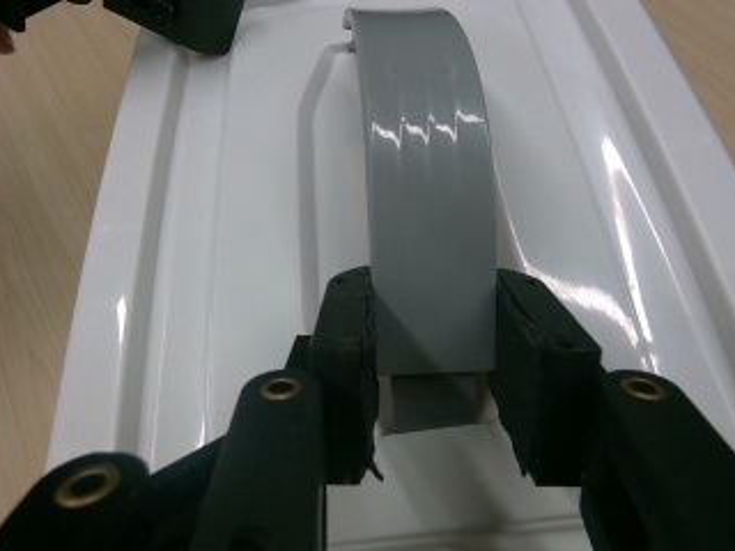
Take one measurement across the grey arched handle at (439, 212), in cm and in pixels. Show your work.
True span ≈ 2.3 cm
Edges: (371, 219), (494, 208)
Apparent span = √((494 - 371)² + (219 - 208)²) = 123 px
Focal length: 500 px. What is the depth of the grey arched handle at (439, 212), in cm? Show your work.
Distance = focal length · true span / apparent span = 500 · 2.3 / 123 = 9.3 cm
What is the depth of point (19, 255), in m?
0.31
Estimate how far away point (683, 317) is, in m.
0.13
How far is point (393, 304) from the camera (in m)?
0.10
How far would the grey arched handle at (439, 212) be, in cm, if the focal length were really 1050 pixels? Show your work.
Distance = focal length · true span / apparent span = 1050 · 2.3 / 123 = 19.6 cm
